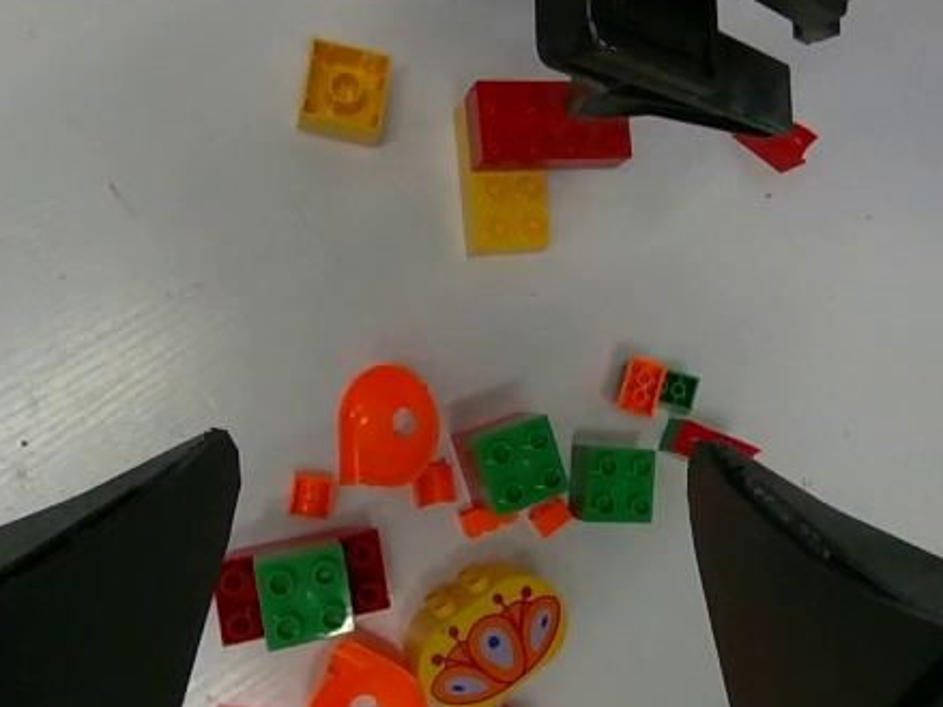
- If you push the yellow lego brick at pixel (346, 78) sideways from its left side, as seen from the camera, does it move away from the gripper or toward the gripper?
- toward the gripper
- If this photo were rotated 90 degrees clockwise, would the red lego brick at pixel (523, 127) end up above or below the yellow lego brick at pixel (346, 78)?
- below
